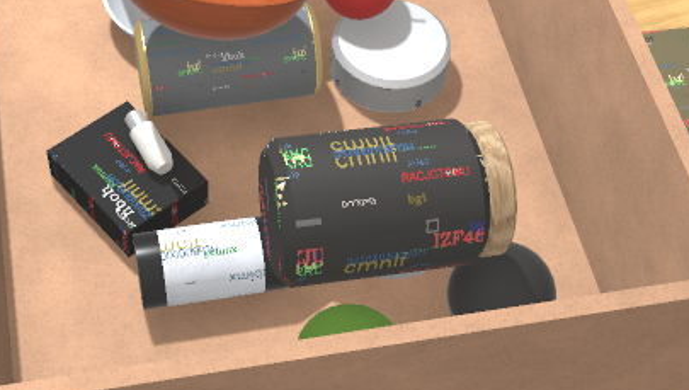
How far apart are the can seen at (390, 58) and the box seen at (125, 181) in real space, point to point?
20.8 centimeters

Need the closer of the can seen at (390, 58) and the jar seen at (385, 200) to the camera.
the jar

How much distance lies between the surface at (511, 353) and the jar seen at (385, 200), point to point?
10.1 centimeters

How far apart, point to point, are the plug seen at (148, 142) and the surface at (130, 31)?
11.6 centimeters

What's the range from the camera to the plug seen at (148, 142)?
85.2 centimeters

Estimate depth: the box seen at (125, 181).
85.4 centimeters

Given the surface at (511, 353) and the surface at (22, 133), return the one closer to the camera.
the surface at (511, 353)

